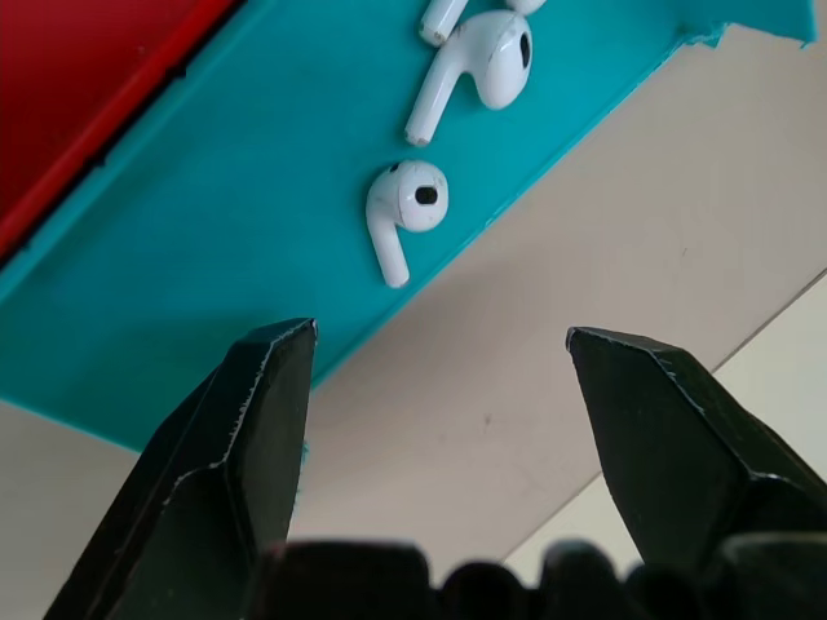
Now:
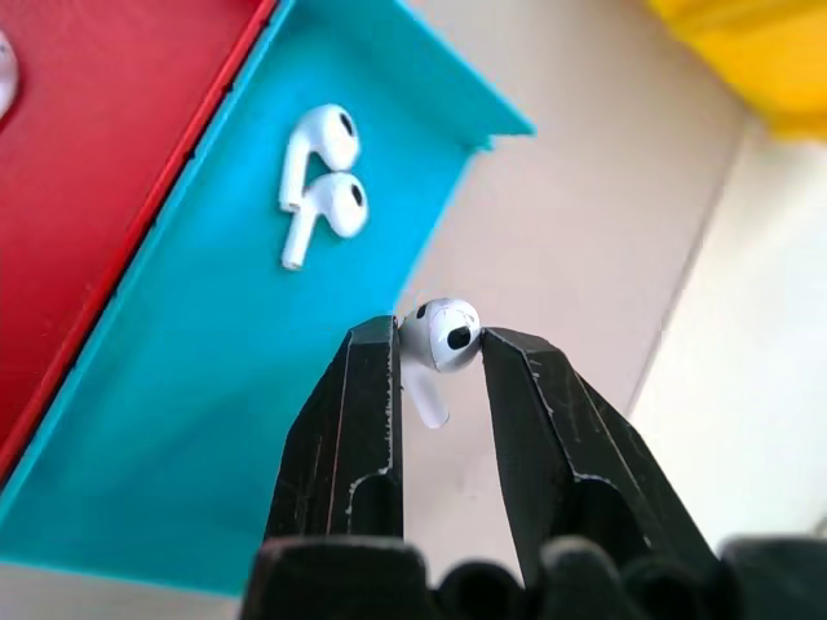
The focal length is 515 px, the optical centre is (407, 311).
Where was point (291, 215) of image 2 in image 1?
[434, 51]
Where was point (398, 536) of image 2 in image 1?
on the gripper
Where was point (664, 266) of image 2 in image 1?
[802, 264]
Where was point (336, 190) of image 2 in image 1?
[505, 38]
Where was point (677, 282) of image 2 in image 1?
[806, 286]
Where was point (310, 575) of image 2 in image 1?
on the gripper
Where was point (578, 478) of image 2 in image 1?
on the gripper
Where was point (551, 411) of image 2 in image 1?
on the gripper
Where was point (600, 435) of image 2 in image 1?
on the gripper
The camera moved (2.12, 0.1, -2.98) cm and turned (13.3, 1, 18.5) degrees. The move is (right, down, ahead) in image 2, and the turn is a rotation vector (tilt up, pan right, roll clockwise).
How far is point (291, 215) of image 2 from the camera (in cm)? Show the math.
In image 1: (434, 51)
Lens distortion: small
Without the rotation = (434, 51) rotated by (-13.3, -1, -18.5) degrees = (364, 191)
Shift in x = 364 − 291 = 73 px
Pixels from centre = 364 − 407 = -43 px
Depth = (focal length × move right − pixels from centre × move ahead) ÷ shift = (515 × 2.12 − (-43) × (-2.98)) ÷ 73 = (1091.8 − 128.14) ÷ 73 = 963.66 ÷ 73 = 13.2 cm
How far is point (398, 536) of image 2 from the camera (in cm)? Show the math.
In image 1: it moves with the camera, so can't triangulate
Depth by eye ≈ 6.1 cm
